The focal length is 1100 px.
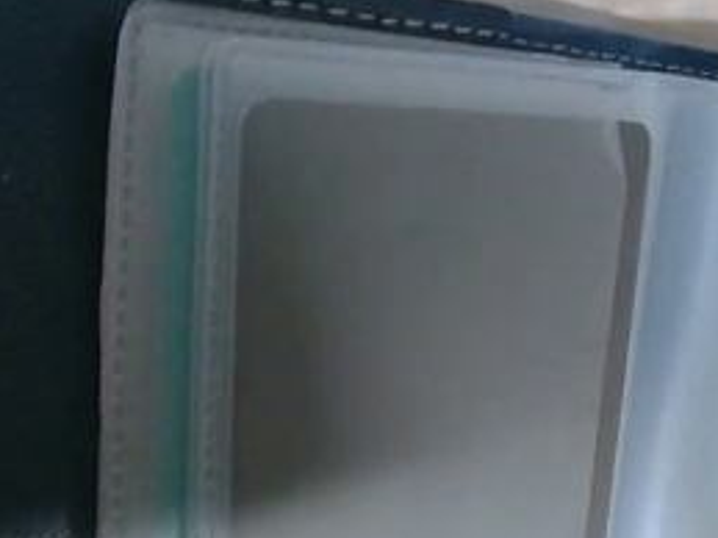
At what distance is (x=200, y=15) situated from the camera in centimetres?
9.7

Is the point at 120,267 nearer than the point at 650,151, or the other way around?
the point at 120,267

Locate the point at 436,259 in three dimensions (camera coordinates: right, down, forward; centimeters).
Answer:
(0.8, -0.1, 11.2)

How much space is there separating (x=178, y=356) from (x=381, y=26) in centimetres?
4.0

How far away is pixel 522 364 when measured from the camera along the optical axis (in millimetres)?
121

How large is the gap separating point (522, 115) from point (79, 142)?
0.046m

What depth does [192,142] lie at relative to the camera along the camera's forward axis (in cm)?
9.6

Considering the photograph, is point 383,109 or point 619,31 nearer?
point 383,109

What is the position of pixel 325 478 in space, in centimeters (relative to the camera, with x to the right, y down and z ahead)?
(-0.3, 2.1, 10.8)

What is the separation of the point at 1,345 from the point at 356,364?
33mm

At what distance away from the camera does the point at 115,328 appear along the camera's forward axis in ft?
0.309

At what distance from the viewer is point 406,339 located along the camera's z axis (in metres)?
0.111

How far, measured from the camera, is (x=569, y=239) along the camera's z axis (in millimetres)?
123

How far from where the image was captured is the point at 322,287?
10.5cm

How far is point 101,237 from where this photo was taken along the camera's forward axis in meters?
0.097

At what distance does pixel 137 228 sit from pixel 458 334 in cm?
3.7

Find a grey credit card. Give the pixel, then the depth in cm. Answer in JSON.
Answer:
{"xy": [414, 514], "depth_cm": 11.5}
